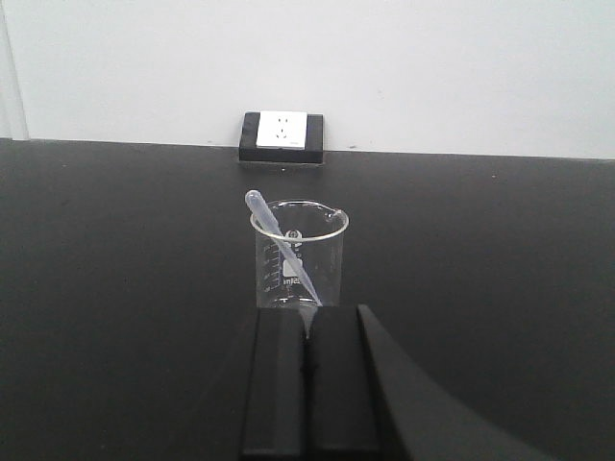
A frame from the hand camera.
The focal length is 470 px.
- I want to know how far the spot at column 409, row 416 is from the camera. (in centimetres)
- About 7.6 cm.
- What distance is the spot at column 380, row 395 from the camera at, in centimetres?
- Depth: 8.4 cm.
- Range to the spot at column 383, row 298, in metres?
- I'd estimate 0.428 m.
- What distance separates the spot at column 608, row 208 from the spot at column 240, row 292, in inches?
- I get 20.4 in.
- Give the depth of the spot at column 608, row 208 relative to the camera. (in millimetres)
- I'd say 646 mm.
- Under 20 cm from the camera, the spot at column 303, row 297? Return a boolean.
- false
